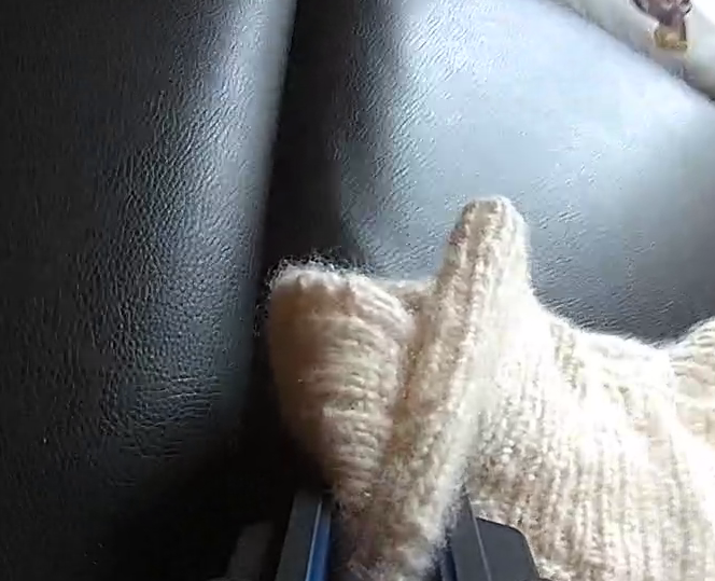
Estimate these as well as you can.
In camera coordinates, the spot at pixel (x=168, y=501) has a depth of 155 mm.
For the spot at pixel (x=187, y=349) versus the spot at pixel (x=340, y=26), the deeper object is the spot at pixel (x=340, y=26).
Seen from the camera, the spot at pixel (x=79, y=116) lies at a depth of 193 mm.
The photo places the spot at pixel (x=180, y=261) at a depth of 187 mm.
